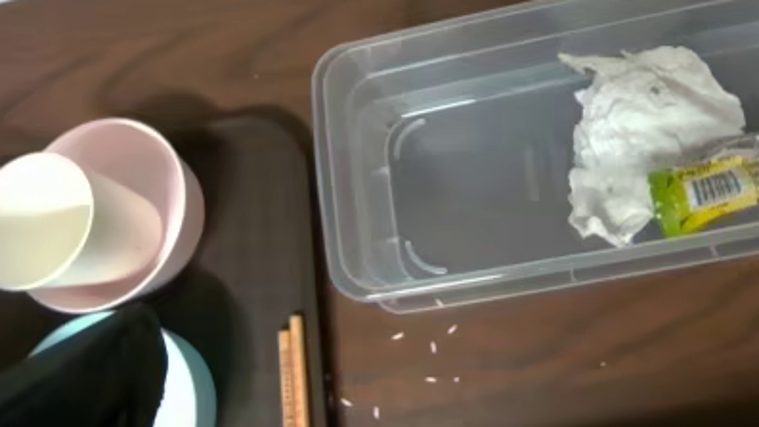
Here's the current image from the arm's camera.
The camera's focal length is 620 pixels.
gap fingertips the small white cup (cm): 32.9
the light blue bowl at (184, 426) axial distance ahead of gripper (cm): 19.2
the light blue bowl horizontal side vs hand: left
